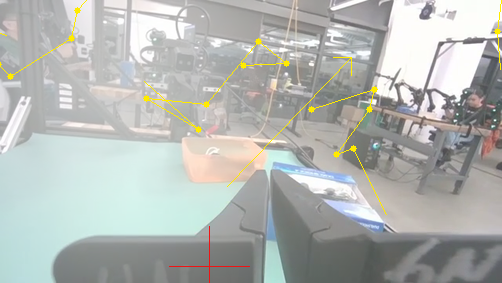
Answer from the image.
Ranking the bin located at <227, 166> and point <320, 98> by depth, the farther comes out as point <320, 98>.
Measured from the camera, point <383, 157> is 11.8 ft away.
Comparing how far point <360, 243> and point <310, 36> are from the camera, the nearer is point <360, 243>.
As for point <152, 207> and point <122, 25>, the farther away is point <122, 25>.
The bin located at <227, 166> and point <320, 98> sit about 16.4 ft from each other.
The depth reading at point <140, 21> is 13.1 ft.
